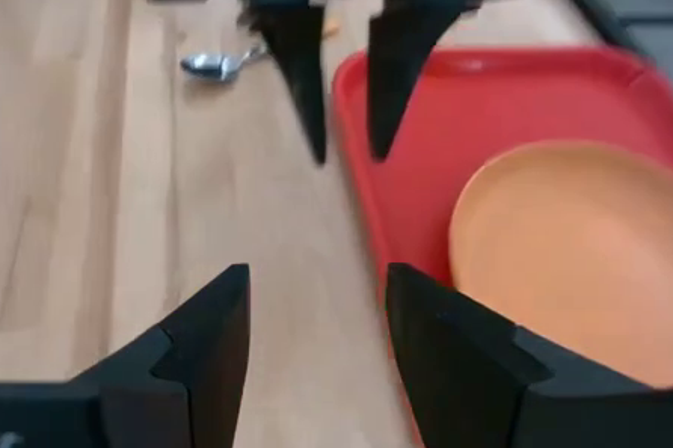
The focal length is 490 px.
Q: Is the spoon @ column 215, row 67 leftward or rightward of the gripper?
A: left
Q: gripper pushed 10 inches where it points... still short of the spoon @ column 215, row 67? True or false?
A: True
